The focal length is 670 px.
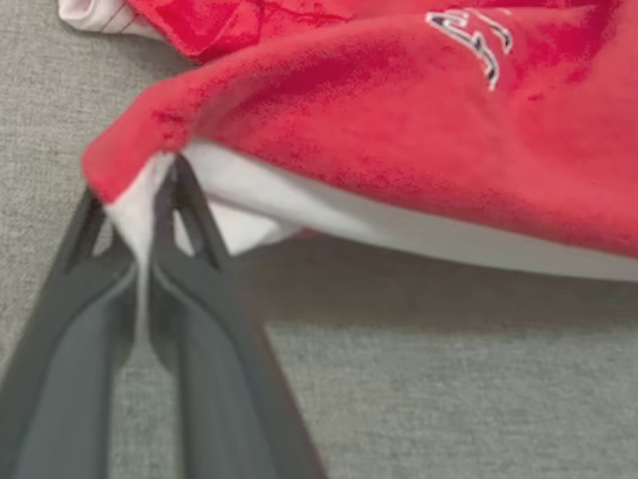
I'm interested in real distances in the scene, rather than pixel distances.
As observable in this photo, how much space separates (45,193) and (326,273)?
0.073 metres

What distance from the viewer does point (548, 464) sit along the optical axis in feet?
0.575

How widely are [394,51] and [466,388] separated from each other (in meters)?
0.086

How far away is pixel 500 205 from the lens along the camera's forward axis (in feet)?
0.451

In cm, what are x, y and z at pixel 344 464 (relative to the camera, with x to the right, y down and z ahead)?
(0.4, 4.6, 15.3)

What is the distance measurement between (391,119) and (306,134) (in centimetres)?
1.9

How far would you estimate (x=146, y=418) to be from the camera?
13.8cm

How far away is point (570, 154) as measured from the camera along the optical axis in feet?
0.551

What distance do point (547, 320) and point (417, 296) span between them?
0.036 m

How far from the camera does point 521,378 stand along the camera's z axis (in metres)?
0.184

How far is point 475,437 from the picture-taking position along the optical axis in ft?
0.559

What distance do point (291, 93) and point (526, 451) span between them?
0.339ft

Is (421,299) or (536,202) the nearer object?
(536,202)

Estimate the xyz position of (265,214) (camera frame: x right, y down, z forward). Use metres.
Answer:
(-0.009, -0.004, 0.118)

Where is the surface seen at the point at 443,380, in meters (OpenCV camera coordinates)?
(0.027, 0.032, 0.174)

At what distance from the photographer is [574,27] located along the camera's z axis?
189mm

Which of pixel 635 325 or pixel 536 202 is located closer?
pixel 536 202

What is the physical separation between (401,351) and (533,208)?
50mm

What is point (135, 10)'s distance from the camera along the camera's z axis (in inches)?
7.46

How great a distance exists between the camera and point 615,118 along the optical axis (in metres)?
0.175

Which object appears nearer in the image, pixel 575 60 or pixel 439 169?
pixel 439 169
